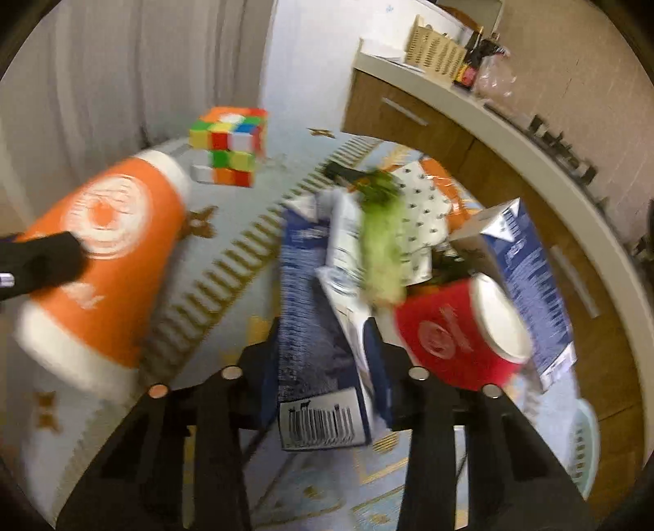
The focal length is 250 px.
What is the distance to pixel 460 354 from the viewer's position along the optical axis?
0.304 ft

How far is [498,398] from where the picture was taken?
0.059m

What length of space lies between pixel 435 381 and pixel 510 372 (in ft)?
0.150

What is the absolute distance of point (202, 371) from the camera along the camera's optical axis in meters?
0.122

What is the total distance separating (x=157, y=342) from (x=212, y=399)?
0.093 m

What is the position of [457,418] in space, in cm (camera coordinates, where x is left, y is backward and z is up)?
(-4.1, -6.0, -4.8)

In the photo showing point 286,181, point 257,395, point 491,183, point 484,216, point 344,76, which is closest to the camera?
point 257,395

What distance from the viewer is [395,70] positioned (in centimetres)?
42.0

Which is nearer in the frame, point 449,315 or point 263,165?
point 449,315

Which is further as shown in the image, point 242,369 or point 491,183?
point 491,183

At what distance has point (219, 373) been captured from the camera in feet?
0.240

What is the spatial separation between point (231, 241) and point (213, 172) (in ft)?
0.237

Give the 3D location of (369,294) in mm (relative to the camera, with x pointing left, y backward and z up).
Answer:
(-21, -120, -14)

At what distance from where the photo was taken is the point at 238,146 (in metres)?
0.173

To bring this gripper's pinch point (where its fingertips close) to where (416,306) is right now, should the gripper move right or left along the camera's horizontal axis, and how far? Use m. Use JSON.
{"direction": "right", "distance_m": 0.042}

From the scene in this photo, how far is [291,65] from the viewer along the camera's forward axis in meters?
0.454

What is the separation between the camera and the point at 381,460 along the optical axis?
0.369 feet

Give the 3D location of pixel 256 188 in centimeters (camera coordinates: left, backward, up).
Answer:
(6.1, -21.0, 6.8)

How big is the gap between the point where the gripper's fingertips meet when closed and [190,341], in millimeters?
82

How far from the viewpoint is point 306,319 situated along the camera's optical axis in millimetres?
106

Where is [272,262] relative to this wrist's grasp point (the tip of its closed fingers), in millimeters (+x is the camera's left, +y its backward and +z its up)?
(38, -43, 38)

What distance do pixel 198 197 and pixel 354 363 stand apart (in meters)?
0.184

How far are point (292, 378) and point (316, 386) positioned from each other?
0.036 ft

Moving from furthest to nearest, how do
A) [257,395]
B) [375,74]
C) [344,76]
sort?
1. [344,76]
2. [375,74]
3. [257,395]

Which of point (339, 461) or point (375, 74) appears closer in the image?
point (339, 461)

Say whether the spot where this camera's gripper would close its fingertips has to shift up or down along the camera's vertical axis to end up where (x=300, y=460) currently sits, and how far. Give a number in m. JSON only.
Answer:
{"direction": "down", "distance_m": 0.070}

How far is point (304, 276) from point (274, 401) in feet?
0.194
